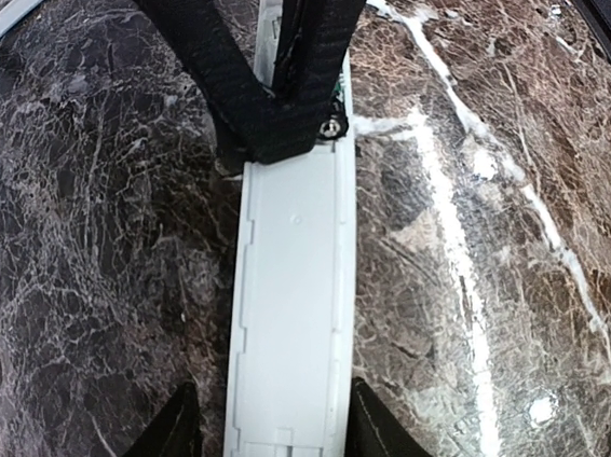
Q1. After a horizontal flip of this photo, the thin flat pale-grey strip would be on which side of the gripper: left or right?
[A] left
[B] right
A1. [B]

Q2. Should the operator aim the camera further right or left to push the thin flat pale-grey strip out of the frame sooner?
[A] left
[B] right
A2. [B]

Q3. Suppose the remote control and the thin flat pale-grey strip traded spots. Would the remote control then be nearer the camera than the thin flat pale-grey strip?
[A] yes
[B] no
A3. [B]

